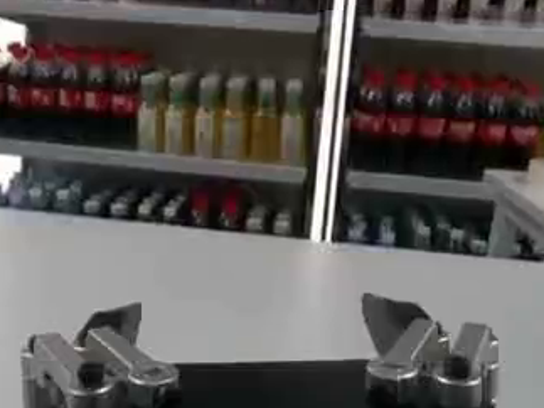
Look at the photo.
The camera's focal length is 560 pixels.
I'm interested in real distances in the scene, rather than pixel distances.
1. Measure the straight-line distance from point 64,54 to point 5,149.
About 0.29m, straight-line.
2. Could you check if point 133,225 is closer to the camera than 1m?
Yes.
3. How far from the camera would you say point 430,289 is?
Close to 0.53m.
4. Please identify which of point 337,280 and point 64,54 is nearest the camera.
It looks like point 337,280 is nearer.
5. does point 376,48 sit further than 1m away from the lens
Yes.
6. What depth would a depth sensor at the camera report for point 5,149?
Looks like 1.41m.
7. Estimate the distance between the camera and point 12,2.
Looks like 1.34m.
